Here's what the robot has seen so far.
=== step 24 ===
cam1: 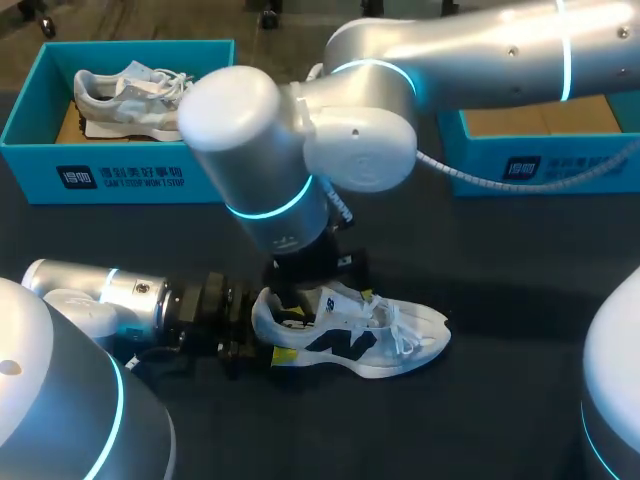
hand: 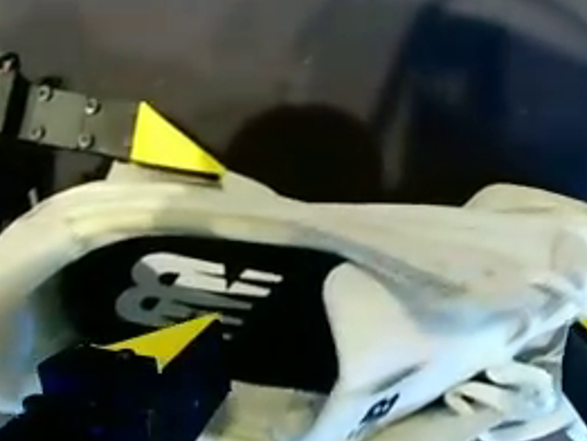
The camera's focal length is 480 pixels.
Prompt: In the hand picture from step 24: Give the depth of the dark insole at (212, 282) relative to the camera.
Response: 0.172 m

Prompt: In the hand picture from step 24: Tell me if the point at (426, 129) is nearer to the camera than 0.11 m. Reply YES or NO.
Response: NO

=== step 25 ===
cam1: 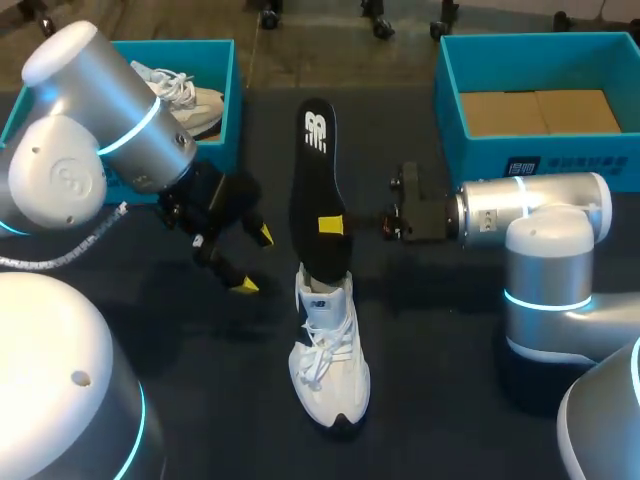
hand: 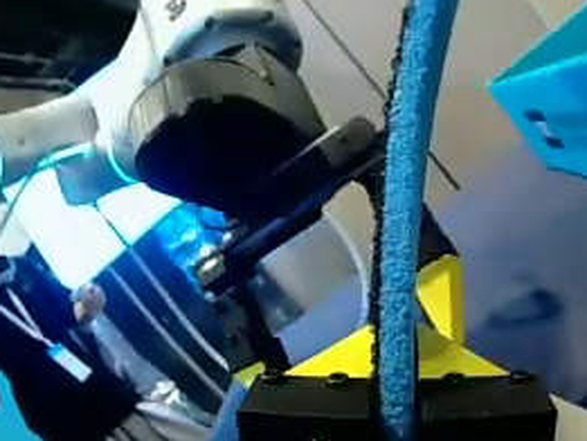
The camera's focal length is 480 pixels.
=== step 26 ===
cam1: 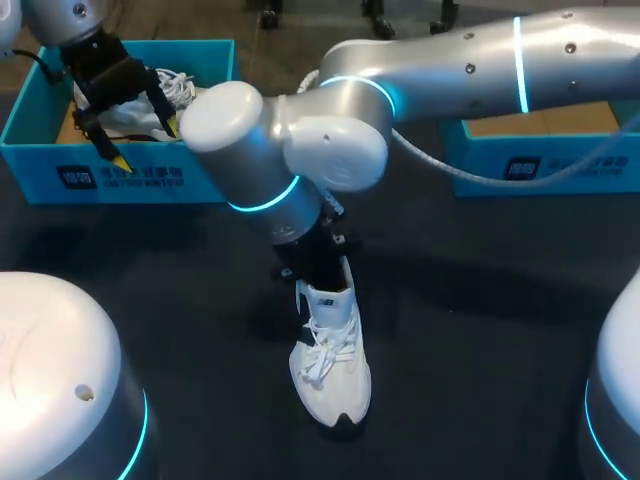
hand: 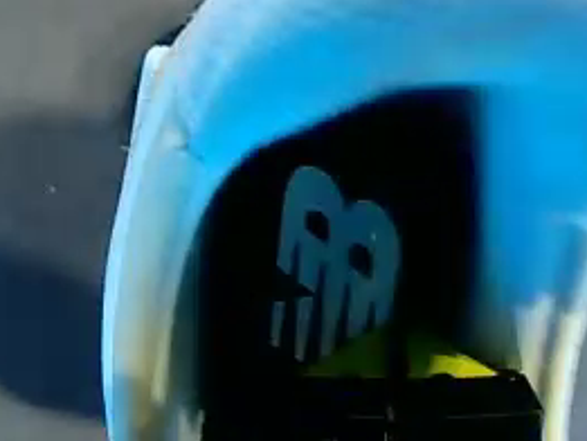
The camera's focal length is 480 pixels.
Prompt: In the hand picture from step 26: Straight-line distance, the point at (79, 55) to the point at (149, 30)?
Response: 0.023 m

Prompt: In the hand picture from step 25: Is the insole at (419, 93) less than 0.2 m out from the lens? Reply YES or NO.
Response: YES

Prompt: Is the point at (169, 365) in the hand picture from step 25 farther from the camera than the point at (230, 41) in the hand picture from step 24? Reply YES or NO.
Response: YES

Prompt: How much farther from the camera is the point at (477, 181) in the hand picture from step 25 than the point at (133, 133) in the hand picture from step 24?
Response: 0.620 m

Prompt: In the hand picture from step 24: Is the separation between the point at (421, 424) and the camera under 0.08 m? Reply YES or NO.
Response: NO

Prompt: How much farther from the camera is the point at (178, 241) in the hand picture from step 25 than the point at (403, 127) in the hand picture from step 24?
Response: 2.071 m

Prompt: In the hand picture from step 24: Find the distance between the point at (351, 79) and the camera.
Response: 0.204 m

